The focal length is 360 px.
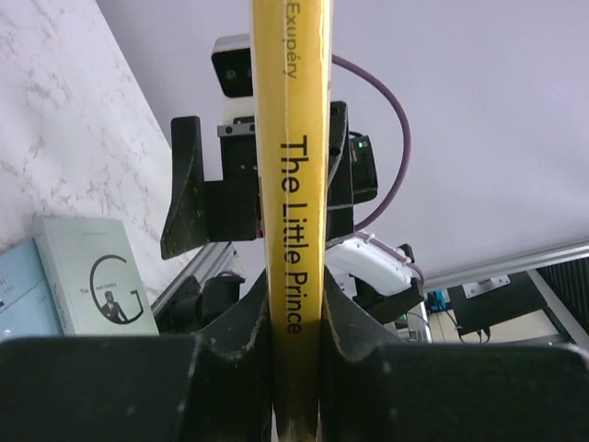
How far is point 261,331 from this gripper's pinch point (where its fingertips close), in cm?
6.6

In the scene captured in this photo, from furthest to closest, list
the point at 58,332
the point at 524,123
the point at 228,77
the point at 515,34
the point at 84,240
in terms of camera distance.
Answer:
the point at 524,123
the point at 515,34
the point at 84,240
the point at 58,332
the point at 228,77

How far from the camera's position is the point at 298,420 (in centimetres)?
9.5

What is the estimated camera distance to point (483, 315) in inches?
36.03

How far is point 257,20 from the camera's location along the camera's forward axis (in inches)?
2.43

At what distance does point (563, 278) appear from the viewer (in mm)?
3879

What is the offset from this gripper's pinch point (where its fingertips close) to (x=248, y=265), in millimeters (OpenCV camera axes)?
(-137, 96, 815)

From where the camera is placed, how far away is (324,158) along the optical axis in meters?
0.073

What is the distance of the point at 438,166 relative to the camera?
78.1 cm

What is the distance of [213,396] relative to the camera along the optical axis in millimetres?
48

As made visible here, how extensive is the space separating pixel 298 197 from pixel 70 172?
58.5cm

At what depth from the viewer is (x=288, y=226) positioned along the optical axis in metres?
0.078

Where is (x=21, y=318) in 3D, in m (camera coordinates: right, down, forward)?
(-0.319, 0.110, 0.409)

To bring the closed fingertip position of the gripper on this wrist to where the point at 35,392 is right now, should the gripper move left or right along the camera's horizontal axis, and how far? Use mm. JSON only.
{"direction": "left", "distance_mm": 22}

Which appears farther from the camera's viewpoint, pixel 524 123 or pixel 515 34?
pixel 524 123

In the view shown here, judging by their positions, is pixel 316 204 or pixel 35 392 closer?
pixel 35 392

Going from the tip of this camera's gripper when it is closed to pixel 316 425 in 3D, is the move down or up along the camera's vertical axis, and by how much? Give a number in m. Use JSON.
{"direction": "down", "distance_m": 0.036}

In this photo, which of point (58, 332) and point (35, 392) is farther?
point (58, 332)

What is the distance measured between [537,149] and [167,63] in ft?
2.634

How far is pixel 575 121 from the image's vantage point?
2.312 ft

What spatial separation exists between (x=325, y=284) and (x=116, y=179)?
61.5cm

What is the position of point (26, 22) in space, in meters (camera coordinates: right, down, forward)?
(-0.417, -0.304, 0.544)

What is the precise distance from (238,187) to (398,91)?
1.839 ft

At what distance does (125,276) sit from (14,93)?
0.295 metres

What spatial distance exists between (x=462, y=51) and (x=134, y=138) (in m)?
0.656

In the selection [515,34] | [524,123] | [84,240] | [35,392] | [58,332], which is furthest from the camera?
[524,123]

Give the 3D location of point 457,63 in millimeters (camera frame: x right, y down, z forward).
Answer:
(306, -308, 693)
